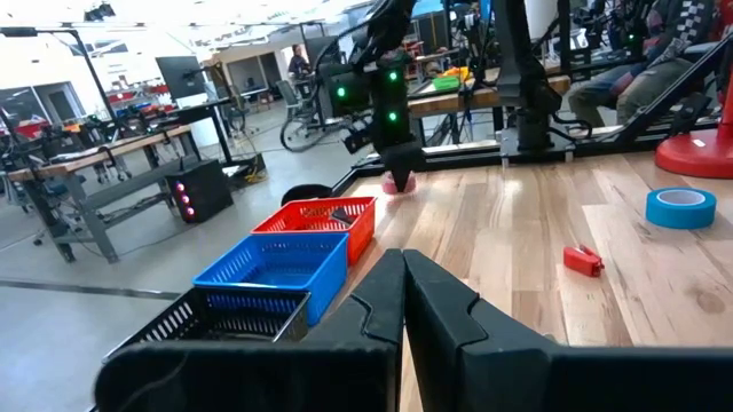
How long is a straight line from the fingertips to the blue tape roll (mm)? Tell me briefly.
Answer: The blue tape roll sits 434 mm from the gripper's fingertips.
